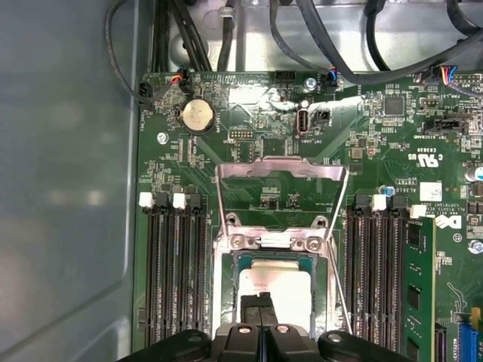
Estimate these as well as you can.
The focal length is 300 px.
Which side of the chip @ (395, 103) would you tap to send it toward the middle of the picture, left or right?
right
If the camera swivels sideways, in which direction, right or left, does the chip @ (395, 103) get centred before it is lost?
right
